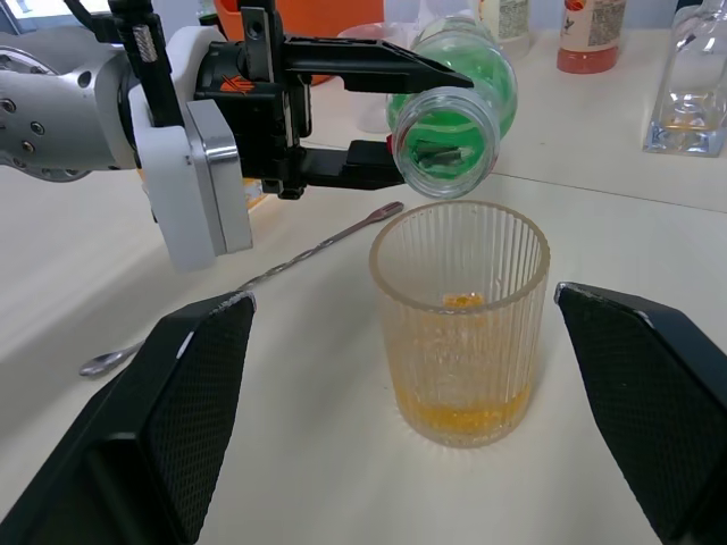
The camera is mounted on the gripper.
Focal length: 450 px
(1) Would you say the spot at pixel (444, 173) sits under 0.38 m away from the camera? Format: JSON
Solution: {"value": true}
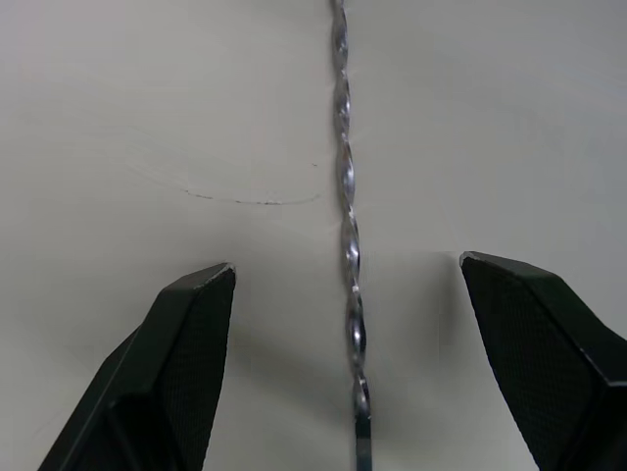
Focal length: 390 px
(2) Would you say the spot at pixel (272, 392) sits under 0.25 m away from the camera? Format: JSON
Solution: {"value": true}
